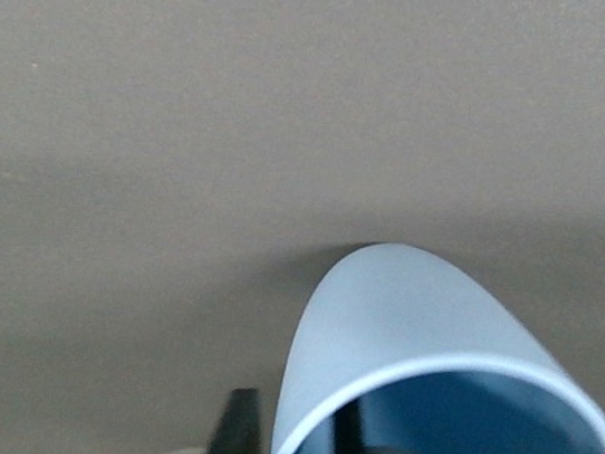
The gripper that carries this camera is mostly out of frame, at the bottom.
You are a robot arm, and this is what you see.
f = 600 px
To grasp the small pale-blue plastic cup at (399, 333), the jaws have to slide right.
